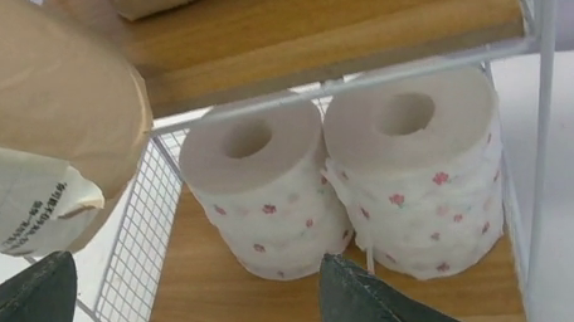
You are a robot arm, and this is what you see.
in this photo, which way does the bottom board near <228, 312> have to slide to end up at the white roll near <413, 128>: right or left?
Right
Would the gripper's fingertips be past the white roll near <413, 128> after a 10cm push forward? True or false?
False
Considering only the vertical axis of the image, is the bottom board near <228, 312> down or up from the white roll near <413, 128>?
Down
